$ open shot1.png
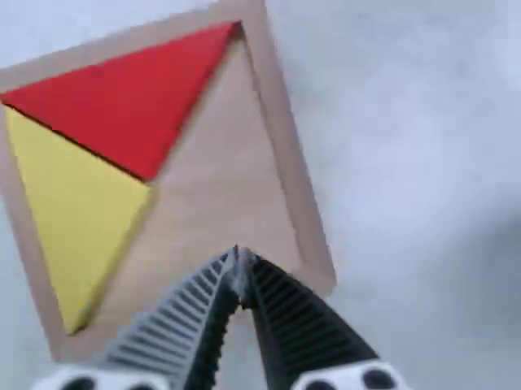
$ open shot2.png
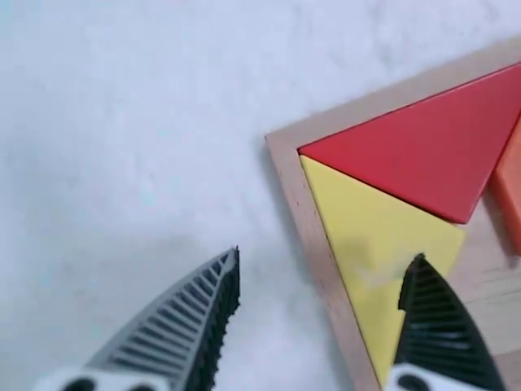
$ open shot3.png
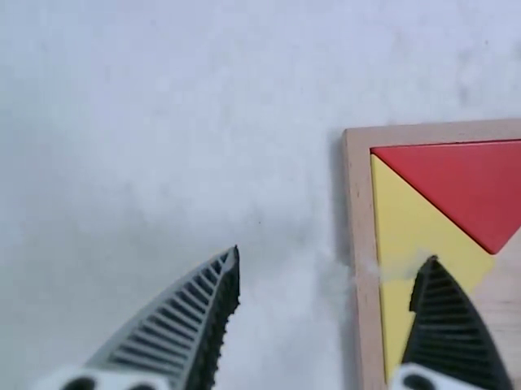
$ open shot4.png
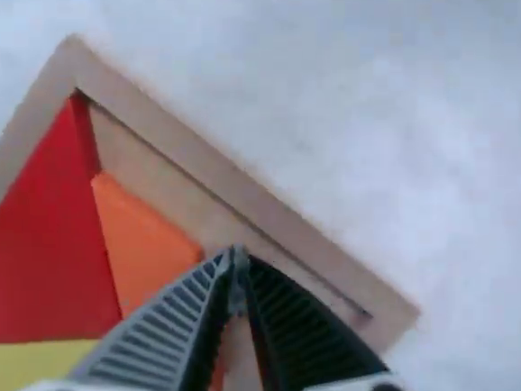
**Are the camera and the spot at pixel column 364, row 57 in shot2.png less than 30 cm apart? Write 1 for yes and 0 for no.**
1

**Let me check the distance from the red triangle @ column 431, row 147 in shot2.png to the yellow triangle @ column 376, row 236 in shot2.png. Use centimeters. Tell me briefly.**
It's about 3.8 cm.

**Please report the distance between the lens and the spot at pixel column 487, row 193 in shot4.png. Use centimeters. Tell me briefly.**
10.8 cm or so.

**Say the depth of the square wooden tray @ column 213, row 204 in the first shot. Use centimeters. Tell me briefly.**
Somewhere near 15.3 cm.

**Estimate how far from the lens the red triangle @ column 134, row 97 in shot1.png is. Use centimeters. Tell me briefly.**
About 15.1 cm from the camera.

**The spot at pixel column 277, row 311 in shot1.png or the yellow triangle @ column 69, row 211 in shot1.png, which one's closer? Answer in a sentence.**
I'd say the spot at pixel column 277, row 311 in shot1.png.

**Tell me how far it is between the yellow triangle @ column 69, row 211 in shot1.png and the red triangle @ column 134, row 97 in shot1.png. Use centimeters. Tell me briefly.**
About 5.5 cm apart.

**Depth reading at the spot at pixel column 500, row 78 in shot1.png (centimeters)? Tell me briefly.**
Its depth is about 14.2 cm.

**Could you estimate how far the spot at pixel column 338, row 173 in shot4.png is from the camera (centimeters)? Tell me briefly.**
Its depth is about 10.8 cm.

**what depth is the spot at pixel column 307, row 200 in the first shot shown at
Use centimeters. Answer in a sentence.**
The camera is 15.1 cm from the spot at pixel column 307, row 200 in the first shot shown.

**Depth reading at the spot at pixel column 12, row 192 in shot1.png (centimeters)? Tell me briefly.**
About 15.5 cm.

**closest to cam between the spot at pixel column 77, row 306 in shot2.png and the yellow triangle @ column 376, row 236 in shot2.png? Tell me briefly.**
The yellow triangle @ column 376, row 236 in shot2.png.

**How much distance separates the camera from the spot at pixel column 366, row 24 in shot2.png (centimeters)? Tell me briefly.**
Its depth is about 14.7 cm.

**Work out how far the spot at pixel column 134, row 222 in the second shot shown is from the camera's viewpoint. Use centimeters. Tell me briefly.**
15.8 cm from the camera.

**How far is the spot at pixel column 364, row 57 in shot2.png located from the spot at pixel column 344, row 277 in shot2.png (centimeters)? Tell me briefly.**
Best guess: 8.7 cm.

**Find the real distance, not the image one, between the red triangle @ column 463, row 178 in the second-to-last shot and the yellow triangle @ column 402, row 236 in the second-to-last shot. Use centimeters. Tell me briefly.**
Approximately 3.5 cm.

